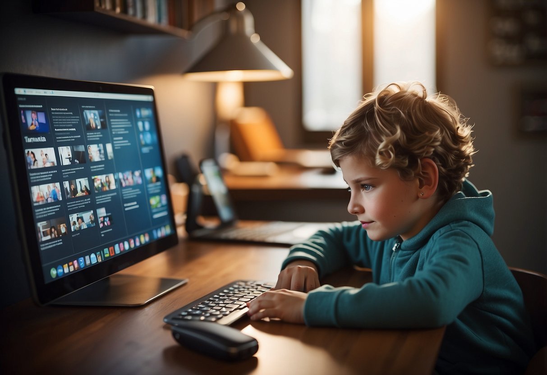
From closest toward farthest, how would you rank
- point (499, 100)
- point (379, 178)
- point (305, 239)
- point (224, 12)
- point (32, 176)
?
point (32, 176), point (379, 178), point (305, 239), point (224, 12), point (499, 100)

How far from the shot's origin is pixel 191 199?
1.73 meters

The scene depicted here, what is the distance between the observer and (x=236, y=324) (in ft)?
2.97

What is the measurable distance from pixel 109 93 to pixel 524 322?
3.33ft

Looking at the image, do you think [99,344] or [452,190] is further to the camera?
[452,190]

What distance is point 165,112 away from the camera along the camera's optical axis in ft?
6.84

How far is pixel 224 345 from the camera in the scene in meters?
0.74

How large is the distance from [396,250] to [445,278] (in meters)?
0.31

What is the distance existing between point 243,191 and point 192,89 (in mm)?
568

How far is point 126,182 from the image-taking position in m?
1.12

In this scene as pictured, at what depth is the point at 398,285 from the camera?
85 cm

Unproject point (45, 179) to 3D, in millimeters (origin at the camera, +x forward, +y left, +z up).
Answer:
(885, 396, 14)

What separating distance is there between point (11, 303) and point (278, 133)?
3.29 meters

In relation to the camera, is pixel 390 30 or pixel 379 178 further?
pixel 390 30

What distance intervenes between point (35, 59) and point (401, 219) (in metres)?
0.92

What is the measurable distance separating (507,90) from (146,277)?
3410 millimetres

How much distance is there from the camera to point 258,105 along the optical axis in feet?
14.0

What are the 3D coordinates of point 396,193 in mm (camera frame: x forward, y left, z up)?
(1028, -247, -11)

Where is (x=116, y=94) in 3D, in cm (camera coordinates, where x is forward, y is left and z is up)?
(112, 34, 20)

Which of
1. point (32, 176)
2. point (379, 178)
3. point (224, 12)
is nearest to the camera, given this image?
point (32, 176)

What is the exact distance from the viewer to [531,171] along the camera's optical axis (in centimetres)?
375

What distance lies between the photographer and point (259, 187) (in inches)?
94.7
